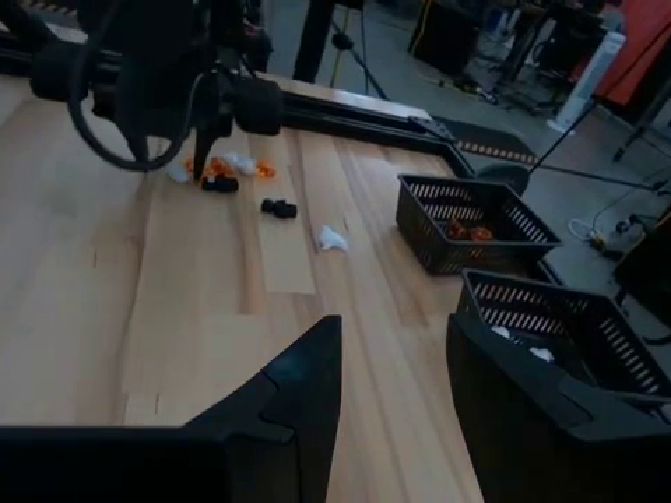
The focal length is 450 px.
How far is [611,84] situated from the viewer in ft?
13.330

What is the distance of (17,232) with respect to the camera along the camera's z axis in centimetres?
33.3

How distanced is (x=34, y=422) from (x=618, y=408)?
0.899 ft

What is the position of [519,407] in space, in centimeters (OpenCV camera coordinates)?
(2.8, 2.4, 6.8)

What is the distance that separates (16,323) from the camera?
27.9cm

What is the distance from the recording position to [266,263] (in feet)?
1.268

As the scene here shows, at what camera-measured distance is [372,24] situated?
504.0 centimetres

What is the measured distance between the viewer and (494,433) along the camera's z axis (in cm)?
7.7

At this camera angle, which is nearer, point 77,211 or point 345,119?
point 77,211

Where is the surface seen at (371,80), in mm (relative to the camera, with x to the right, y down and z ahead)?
(264, -1262, 3333)

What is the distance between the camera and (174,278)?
1.124 ft

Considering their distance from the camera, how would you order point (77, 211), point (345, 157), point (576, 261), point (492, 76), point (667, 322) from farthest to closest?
1. point (492, 76)
2. point (576, 261)
3. point (667, 322)
4. point (345, 157)
5. point (77, 211)

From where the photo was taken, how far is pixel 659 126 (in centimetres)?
362.3

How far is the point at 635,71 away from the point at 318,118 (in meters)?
4.594

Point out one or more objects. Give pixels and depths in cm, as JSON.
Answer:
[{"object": "black trinket", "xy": [278, 210], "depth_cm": 43.8}]

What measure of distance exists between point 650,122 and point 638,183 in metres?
0.653

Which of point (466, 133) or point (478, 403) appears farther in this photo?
point (466, 133)

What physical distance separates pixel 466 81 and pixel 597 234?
2.121 m
